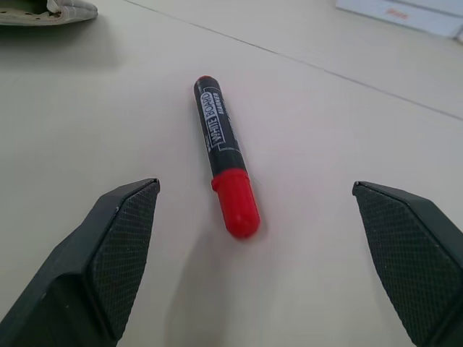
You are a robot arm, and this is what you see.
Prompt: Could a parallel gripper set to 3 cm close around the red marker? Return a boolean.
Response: True

